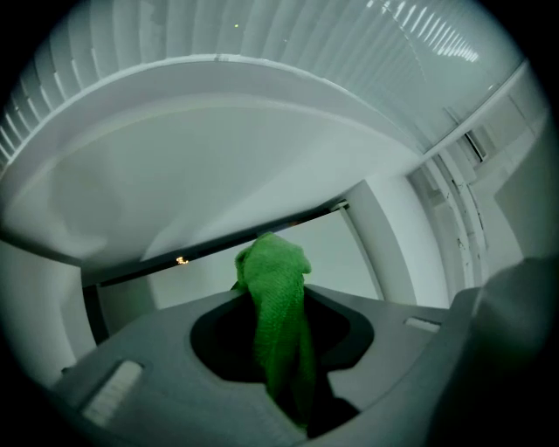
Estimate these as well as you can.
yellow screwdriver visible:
No
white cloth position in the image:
Not in the image
